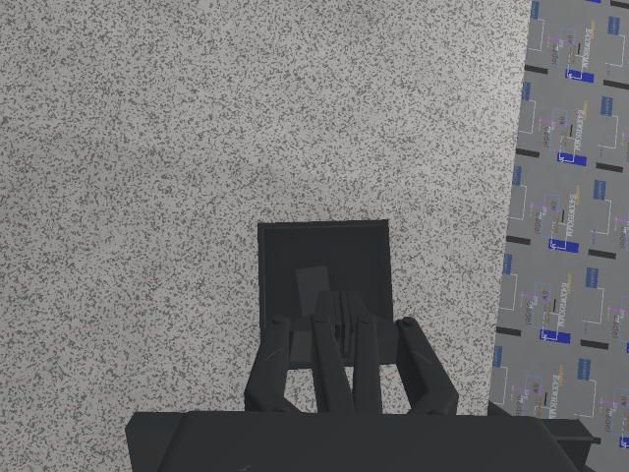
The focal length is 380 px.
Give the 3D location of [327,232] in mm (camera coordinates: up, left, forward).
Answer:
(3, -13, 355)

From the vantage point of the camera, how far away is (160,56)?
0.362 m

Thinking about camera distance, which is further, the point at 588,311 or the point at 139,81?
the point at 588,311

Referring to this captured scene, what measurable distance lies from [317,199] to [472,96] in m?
0.189

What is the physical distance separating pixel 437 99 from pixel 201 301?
0.303 metres

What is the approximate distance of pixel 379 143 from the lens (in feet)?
1.211

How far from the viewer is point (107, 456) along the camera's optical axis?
0.329 meters

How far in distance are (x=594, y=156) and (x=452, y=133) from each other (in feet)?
4.042

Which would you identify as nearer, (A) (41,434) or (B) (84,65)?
(A) (41,434)

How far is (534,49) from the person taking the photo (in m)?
1.301

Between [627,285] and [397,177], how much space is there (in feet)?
4.347

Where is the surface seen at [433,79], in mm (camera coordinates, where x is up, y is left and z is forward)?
(158, -120, 378)

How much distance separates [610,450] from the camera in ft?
3.939

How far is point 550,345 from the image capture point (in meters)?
1.217

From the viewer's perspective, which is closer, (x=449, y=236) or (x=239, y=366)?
(x=239, y=366)

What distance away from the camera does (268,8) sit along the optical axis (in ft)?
1.225

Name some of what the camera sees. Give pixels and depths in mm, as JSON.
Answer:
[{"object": "tray", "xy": [333, 247], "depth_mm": 355}]

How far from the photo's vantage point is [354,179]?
364 millimetres
